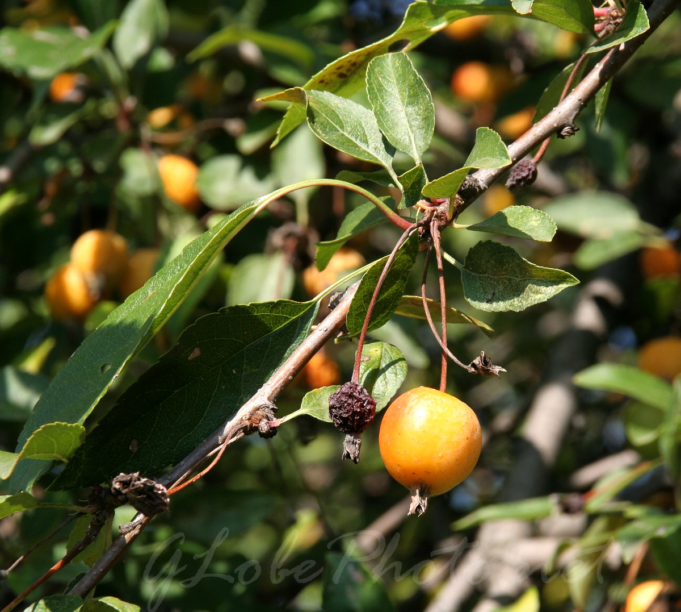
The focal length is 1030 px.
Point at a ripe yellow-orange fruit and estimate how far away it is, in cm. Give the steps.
Location: (429, 442)
Edge pixels: (422, 510), (429, 388)
Apparent size = √((429 − 422)² + (510 − 388)²) = 122 px
Real size ≈ 2.8 cm
Depth = focal length × real size / apparent size = 1030 × 2.8 / 122 = 23.6 cm
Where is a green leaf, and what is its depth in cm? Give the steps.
Location: (123, 339)
Edge pixels: (11, 484), (274, 194)
Apparent size = √((274 − 11)² + (484 − 194)²) = 391 px
Real size ≈ 9.2 cm
Depth = focal length × real size / apparent size = 1030 × 9.2 / 391 = 24.2 cm
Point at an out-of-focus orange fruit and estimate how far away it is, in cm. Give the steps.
Location: (331, 270)
Edge pixels: (305, 287), (360, 253)
Apparent size = √((360 − 305)² + (287 − 253)²) = 65 px
Real size ≈ 2.6 cm
Depth = focal length × real size / apparent size = 1030 × 2.6 / 65 = 41.2 cm
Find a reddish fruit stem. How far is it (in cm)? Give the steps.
Location: (442, 298)
Edge pixels: (436, 219), (444, 392)
Apparent size = √((444 − 436)² + (392 − 219)²) = 173 px
Real size ≈ 4.1 cm
Depth = focal length × real size / apparent size = 1030 × 4.1 / 173 = 24.4 cm
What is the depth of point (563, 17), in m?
0.26
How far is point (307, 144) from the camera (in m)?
0.42
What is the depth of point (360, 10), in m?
0.57
